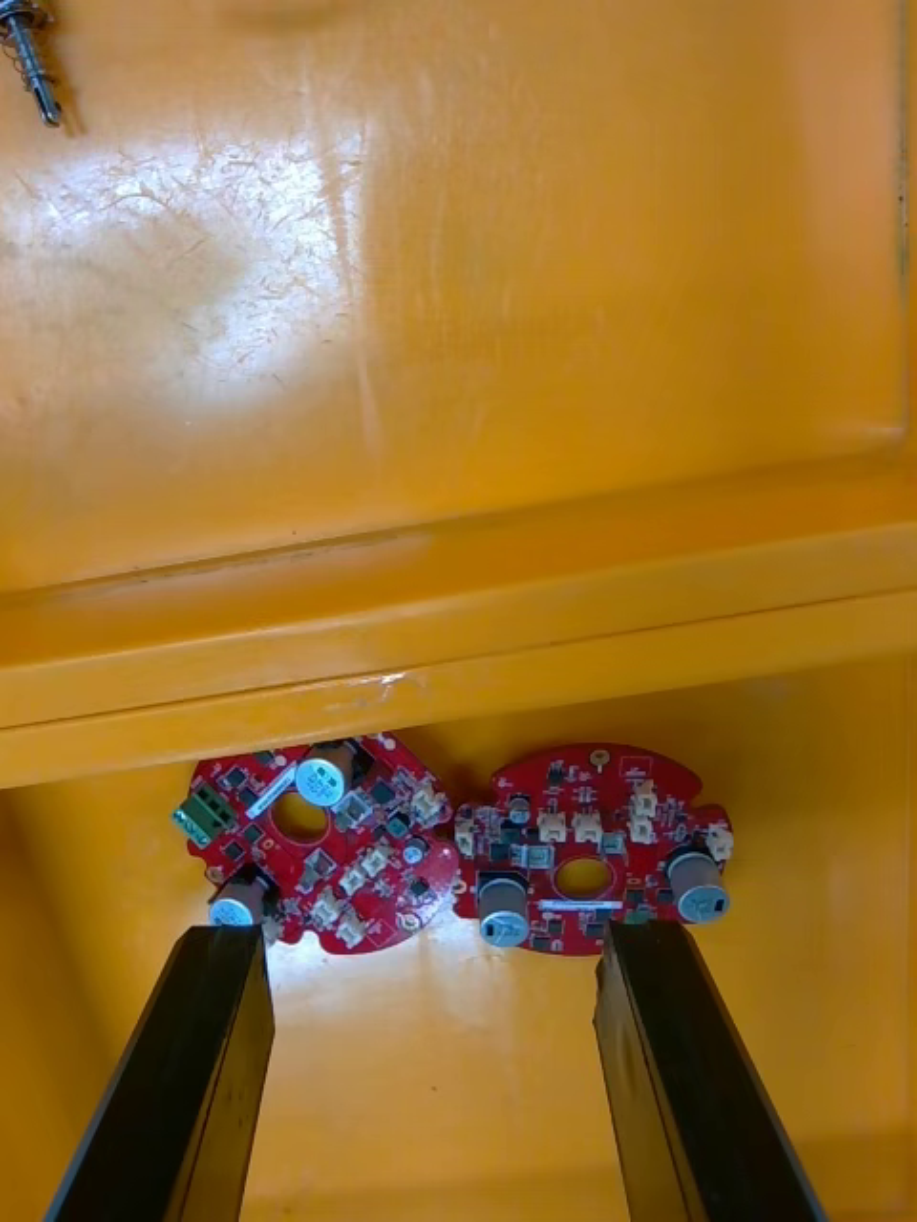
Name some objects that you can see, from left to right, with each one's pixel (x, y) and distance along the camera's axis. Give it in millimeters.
1. red circuit board: [379, 869]; 236 mm
2. yellow plastic bin: [482, 382]; 214 mm
3. red circuit board: [627, 808]; 240 mm

